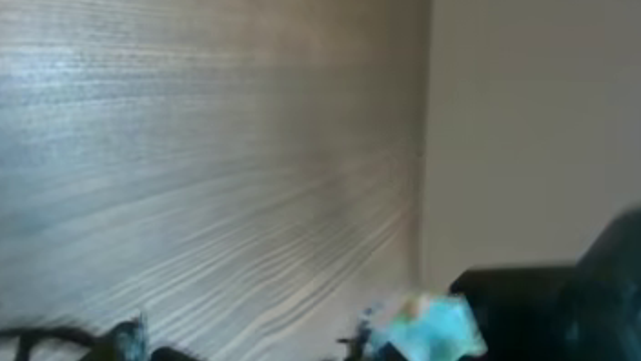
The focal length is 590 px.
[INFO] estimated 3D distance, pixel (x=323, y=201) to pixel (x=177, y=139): 264 millimeters
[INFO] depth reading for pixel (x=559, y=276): 207 millimeters
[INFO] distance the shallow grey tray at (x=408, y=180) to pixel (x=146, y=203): no shallow grey tray visible
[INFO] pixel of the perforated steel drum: perforated steel drum not found
